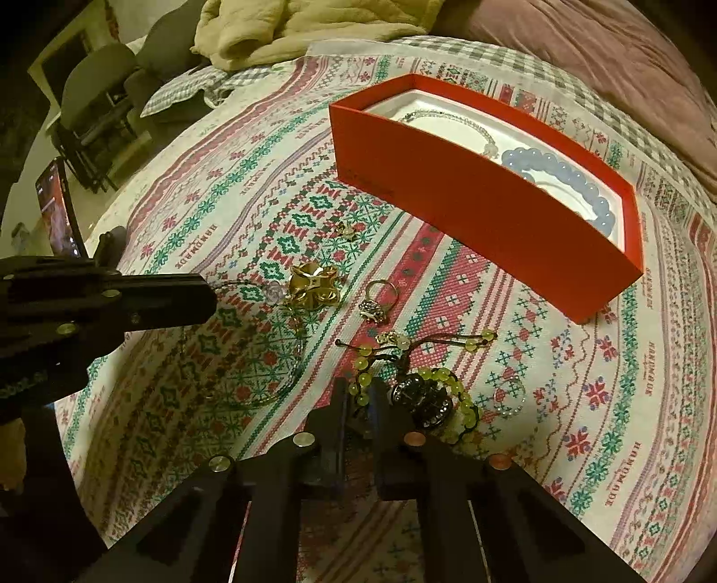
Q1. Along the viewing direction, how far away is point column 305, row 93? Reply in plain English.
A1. Point column 305, row 93 sits about 282 mm away.

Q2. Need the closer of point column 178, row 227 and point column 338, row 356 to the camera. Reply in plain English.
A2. Point column 338, row 356.

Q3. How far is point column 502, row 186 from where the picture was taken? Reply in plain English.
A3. Somewhere near 100 mm.

